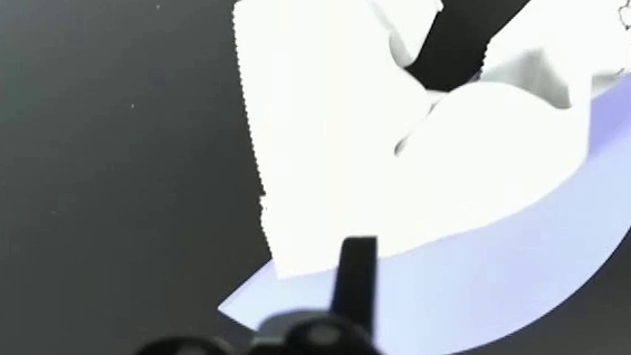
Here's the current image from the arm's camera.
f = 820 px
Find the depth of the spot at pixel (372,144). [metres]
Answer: It's roughly 0.384m from the lens.
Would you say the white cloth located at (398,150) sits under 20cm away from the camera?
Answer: No.
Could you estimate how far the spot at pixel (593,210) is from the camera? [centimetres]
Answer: Roughly 39.6cm.
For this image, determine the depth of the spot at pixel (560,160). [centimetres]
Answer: I'd say 38.7cm.
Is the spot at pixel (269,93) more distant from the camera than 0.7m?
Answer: No.
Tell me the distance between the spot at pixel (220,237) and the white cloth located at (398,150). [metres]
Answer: Estimated: 0.104m.
